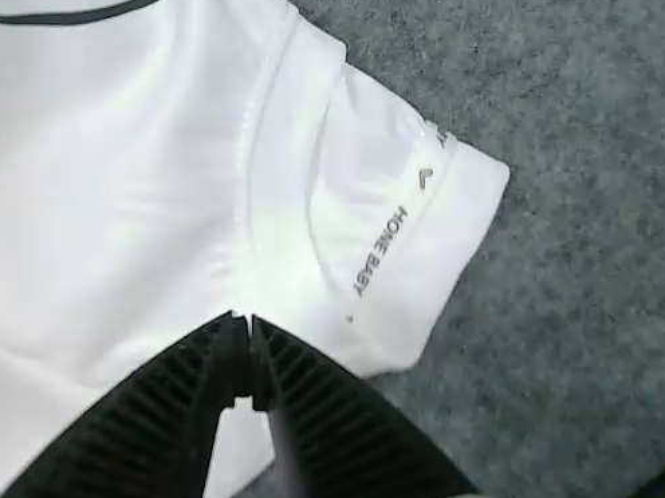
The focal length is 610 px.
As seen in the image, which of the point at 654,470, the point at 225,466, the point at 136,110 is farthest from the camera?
the point at 654,470

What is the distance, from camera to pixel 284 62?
7.24 inches

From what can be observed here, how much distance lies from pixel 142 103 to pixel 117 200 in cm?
3.0

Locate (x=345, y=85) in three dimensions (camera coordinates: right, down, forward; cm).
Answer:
(0.4, -5.0, 18.8)

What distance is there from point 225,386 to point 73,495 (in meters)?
0.042

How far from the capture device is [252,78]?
0.183 metres

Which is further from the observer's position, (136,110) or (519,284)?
(519,284)

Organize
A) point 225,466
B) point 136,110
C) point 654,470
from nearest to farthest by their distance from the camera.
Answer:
point 136,110 < point 225,466 < point 654,470

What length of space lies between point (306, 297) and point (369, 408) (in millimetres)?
94

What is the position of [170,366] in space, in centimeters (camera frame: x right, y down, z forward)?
(-3.0, 2.2, 11.2)

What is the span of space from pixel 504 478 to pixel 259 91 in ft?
0.526

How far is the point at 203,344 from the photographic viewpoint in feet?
0.397

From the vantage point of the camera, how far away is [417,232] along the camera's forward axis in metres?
0.199

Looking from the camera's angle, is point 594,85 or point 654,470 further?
point 654,470

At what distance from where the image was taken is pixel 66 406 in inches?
7.50

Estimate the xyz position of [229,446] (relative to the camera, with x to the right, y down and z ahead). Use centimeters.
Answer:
(-3.4, 6.6, 20.1)

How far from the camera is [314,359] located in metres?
0.117

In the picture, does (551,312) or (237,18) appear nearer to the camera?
(237,18)

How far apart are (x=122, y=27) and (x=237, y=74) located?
1.39 inches

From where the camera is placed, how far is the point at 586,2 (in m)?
0.198

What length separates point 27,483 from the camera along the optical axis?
8.2 cm

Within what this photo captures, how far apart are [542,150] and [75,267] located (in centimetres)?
15.3

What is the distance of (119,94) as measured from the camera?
6.93 inches
